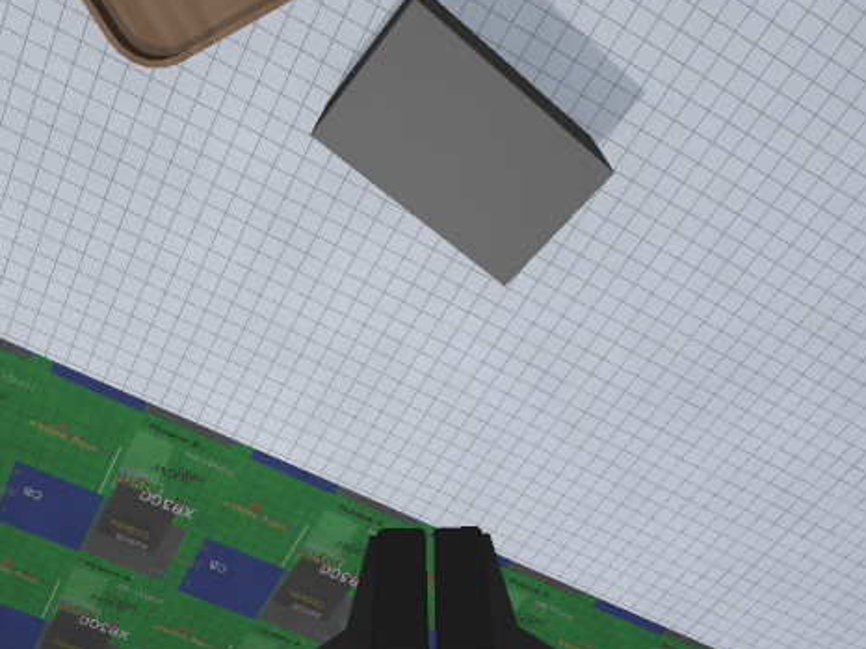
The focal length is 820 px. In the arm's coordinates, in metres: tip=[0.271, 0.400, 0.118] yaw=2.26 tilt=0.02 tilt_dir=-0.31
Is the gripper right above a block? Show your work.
Block: at (461, 138)
Where the gripper would land: (432, 166)
Gap right in the image ≈ 0.011 m
Gap up in the image ≈ 0.010 m
Image right, in the arm's axes = (cos(yaw), sin(yaw)) = (cos(2.26), sin(2.26)) = (-0.636, 0.772)
Image up, in the arm's axes = (-sin(yaw), cos(yaw)) = (-0.772, -0.636)
Move = gap right * image right + gap up * image up = 0.011 * (-0.636, 0.772) + 0.010 * (-0.772, -0.636) = (-0.015, 0.002) m
Target = tip + move = (0.271, 0.400) + (-0.015, 0.002) = (0.256, 0.402) m
Distance to move = sqrt((-0.015)^2 + 0.002^2) = 0.015 m
Lined up (within 0.02 m)? 0.015 < 0.02, so yes
